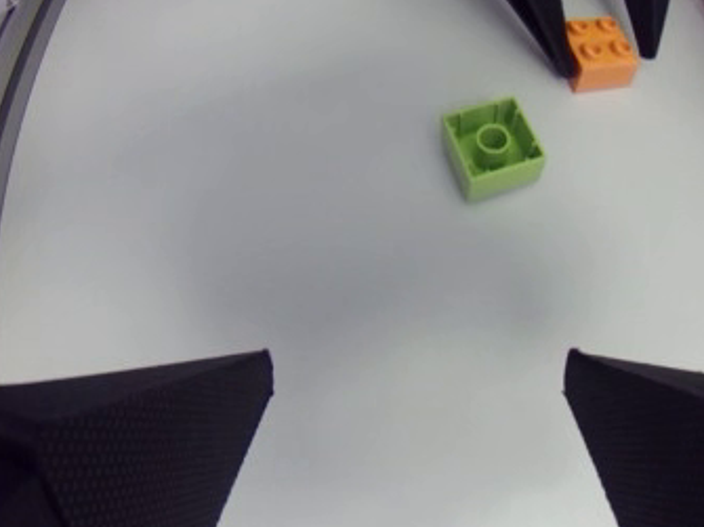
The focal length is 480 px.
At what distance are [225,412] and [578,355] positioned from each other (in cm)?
8.4

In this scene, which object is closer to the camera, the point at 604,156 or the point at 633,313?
the point at 633,313

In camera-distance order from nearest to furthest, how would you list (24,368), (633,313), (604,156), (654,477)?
1. (654,477)
2. (633,313)
3. (604,156)
4. (24,368)

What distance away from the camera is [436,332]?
0.174m

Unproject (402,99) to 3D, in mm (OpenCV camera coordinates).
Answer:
(22, -75, 208)

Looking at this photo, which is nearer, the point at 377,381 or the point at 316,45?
the point at 377,381

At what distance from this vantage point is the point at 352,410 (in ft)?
0.560

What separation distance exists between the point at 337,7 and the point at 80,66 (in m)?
0.179

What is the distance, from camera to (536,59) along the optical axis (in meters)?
0.204

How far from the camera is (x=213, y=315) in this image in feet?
0.631

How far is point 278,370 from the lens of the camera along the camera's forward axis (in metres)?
0.181

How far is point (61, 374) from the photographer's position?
0.649ft

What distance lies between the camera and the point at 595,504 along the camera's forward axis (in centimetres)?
14.2

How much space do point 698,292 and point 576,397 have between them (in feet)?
0.331

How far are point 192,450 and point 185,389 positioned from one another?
0.50 inches

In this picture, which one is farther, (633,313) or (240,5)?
(240,5)

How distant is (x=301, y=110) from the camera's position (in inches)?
8.52

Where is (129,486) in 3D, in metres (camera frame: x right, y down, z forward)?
(-0.037, 0.035, 0.065)

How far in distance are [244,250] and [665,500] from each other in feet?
0.571

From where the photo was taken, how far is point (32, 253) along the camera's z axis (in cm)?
22.4

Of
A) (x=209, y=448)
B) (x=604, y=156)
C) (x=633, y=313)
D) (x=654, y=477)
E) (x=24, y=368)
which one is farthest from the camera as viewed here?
(x=24, y=368)

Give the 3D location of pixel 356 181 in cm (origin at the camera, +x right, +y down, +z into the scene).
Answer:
(0.1, -3.4, 19.9)

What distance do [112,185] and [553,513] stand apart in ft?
0.813
